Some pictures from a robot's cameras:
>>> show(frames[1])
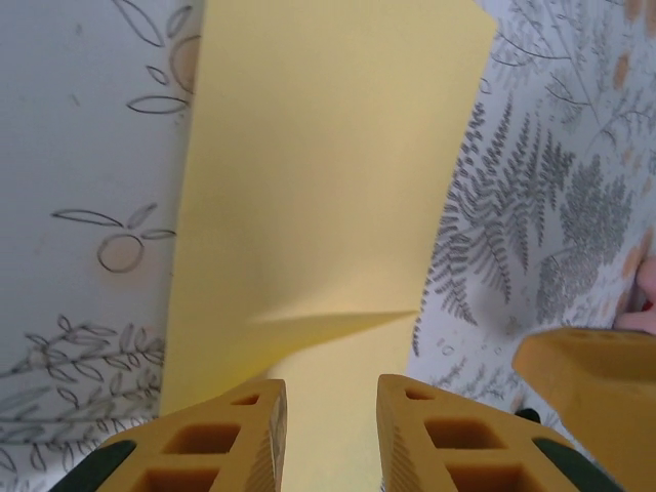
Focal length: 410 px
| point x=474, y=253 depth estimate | 172 mm |
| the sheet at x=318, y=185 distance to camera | 110 mm |
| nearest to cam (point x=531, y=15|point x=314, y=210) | Point x=314, y=210 |
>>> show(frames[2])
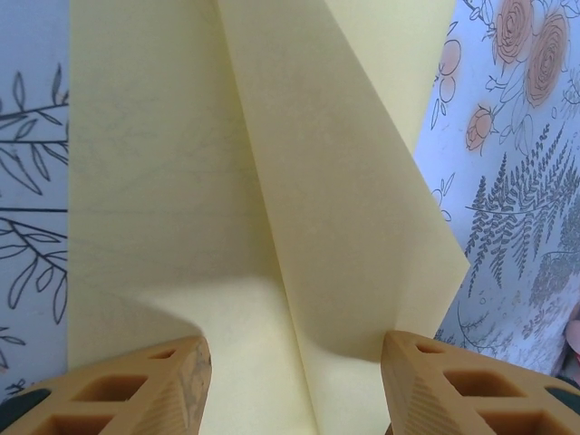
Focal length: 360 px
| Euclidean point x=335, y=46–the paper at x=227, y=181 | 39 mm |
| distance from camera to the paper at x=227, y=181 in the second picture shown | 83 mm |
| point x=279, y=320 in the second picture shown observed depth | 108 mm |
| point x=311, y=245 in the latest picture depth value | 95 mm |
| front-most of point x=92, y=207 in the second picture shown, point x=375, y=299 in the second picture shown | Point x=92, y=207 in the second picture shown |
